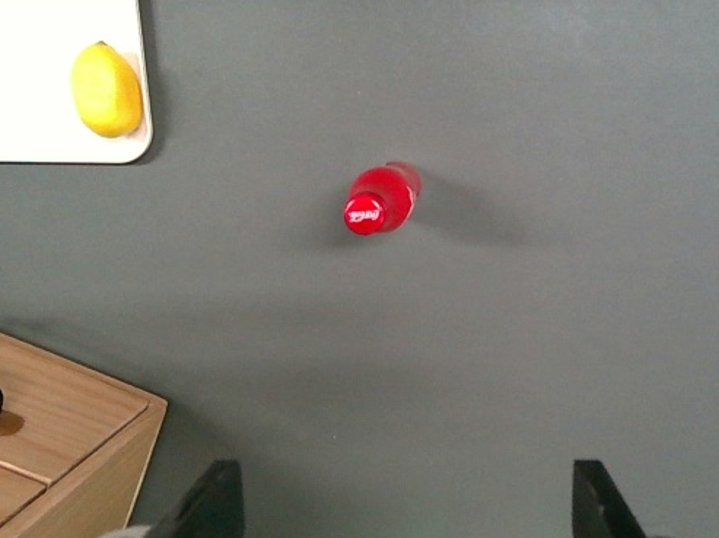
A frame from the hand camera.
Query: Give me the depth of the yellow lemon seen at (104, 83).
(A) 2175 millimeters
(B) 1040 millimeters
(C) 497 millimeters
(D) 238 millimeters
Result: (C) 497 millimeters
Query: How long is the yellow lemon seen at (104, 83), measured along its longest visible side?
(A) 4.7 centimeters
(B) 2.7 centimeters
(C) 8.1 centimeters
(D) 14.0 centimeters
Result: (C) 8.1 centimeters
